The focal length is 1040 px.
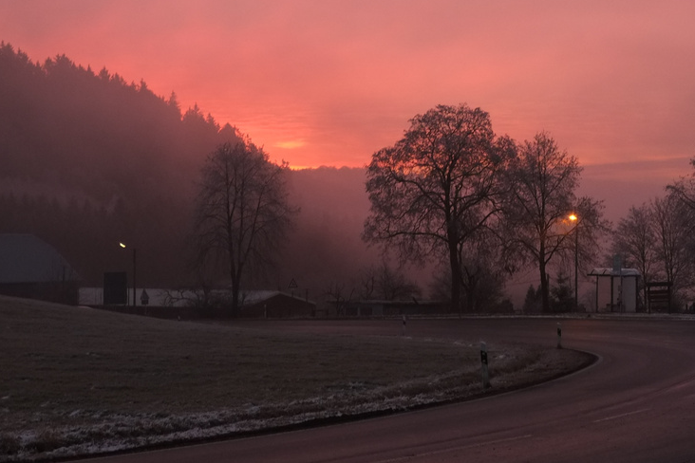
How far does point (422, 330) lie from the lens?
50.6m

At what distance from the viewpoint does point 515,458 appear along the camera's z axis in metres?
13.0

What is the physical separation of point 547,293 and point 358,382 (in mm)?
48307

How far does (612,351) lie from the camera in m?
32.7

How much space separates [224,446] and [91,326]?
28.8 meters

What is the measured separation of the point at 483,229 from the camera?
70164mm

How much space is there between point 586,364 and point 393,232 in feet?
139

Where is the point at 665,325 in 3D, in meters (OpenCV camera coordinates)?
(14.56, 4.32, 47.08)

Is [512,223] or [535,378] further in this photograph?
[512,223]

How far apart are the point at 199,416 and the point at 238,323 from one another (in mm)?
49403

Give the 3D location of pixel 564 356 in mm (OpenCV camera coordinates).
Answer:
(6431, 3681, 30610)

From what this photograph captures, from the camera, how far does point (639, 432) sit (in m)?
15.0

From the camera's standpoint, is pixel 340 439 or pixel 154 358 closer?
pixel 340 439

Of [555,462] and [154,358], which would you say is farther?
[154,358]

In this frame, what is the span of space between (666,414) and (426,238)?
53.7m

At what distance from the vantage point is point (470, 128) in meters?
69.7

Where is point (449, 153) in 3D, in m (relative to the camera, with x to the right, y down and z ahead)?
(6.88, -5.27, 69.23)

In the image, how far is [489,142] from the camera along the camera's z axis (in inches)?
2743

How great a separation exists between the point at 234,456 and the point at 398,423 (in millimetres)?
3842

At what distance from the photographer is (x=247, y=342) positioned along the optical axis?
124ft

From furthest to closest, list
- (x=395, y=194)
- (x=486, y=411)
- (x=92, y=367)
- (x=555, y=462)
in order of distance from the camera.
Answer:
(x=395, y=194) > (x=92, y=367) > (x=486, y=411) > (x=555, y=462)

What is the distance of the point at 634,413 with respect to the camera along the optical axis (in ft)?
56.7

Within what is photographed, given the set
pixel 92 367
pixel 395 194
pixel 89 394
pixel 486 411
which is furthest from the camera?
pixel 395 194
